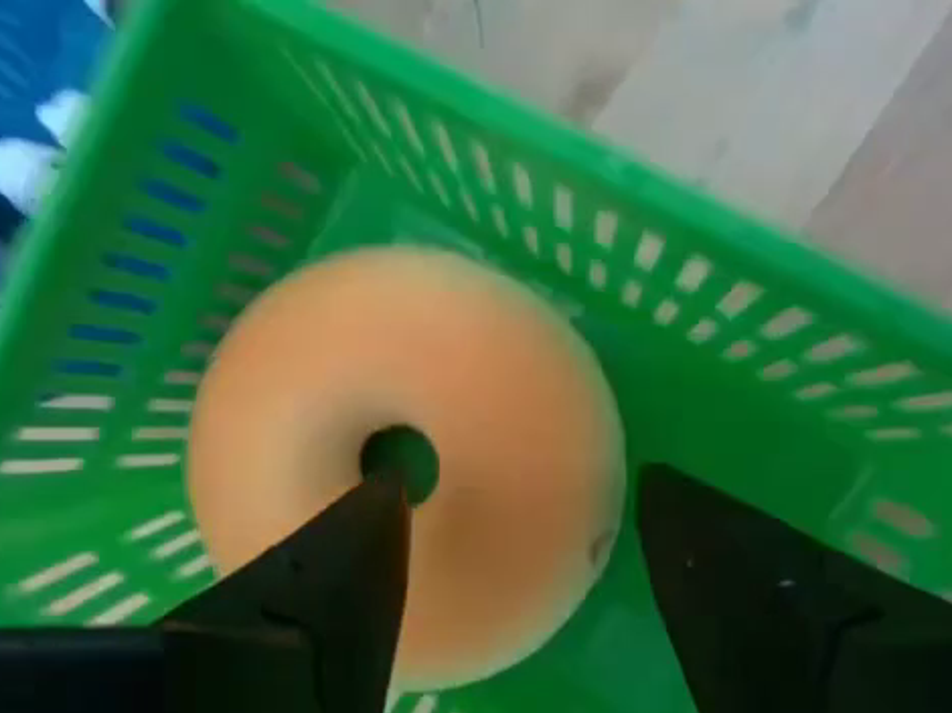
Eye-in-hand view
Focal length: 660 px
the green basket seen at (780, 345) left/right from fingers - right by 4 cm
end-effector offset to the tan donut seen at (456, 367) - left by 1 cm, up by 2 cm, forward by 0 cm
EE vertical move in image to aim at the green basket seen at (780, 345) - up
